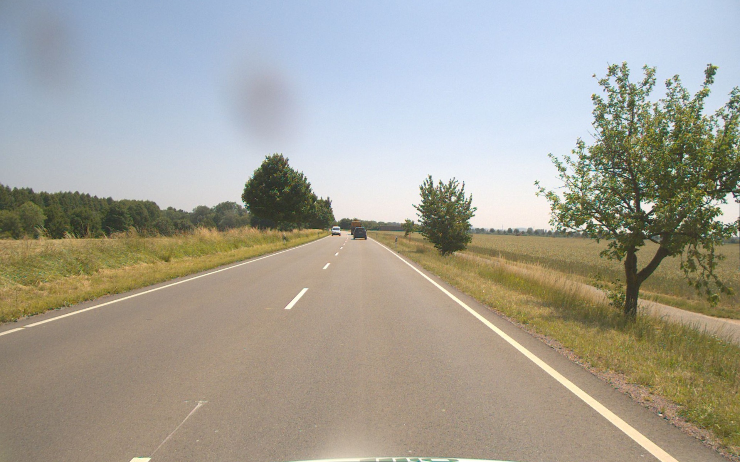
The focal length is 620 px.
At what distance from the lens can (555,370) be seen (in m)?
6.95

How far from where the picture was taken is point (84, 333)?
9.01 m

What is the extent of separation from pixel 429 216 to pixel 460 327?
34808 mm

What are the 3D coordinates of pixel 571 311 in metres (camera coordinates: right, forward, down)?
(3.98, 12.71, 1.64)

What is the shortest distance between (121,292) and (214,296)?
228 centimetres

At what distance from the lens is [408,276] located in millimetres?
20652

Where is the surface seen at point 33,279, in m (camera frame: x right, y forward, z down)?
(-7.88, 14.31, 1.14)

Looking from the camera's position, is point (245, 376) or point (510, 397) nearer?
point (510, 397)

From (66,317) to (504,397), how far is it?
7.99 metres

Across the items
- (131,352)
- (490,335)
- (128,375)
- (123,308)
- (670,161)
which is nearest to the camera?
(128,375)

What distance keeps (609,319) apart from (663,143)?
12.0ft

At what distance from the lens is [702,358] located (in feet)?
27.8

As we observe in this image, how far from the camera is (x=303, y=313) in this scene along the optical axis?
1148 centimetres

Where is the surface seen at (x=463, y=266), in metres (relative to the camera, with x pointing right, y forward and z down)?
(3.80, 27.18, 1.64)

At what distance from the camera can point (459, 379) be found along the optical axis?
6432 millimetres

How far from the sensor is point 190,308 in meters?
11.9

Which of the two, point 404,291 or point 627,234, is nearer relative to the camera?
point 627,234

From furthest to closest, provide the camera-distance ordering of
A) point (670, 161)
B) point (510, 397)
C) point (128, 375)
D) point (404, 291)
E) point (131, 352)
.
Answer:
point (404, 291) → point (670, 161) → point (131, 352) → point (128, 375) → point (510, 397)

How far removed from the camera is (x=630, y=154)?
1315 cm

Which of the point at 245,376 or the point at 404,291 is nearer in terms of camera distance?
the point at 245,376

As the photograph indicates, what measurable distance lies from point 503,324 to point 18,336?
723 cm

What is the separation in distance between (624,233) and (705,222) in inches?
67.6

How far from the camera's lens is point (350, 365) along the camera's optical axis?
7135mm
